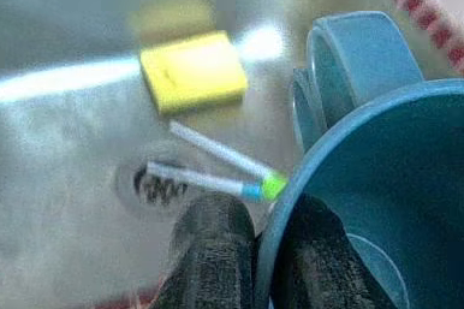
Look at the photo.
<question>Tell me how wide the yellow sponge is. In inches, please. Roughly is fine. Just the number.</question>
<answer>4</answer>
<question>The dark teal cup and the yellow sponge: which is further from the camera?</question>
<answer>yellow sponge</answer>
